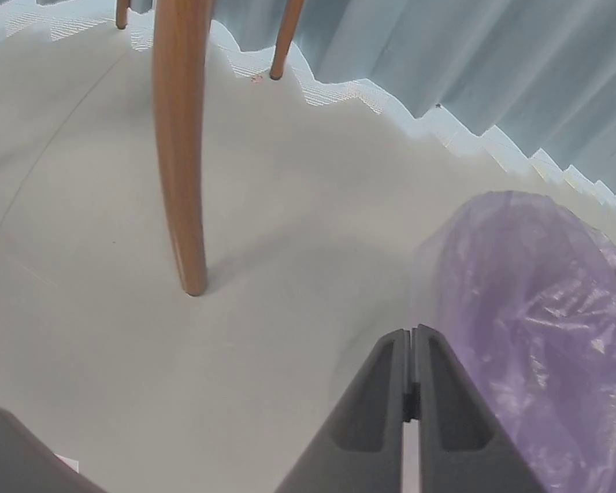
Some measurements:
Could you work out the distance between the surface at (177, 10) and the surface at (246, 176) (cm)? 31.5
What's the extra depth of the surface at (242, 103) beyond the surface at (147, 110) (cm)? 6.4
Which is farther away in this picture, the surface at (311, 345) or the surface at (246, 176)? surface at (246, 176)
From where the camera stands, is the surface at (177, 10) or the surface at (313, 150) closer? surface at (177, 10)
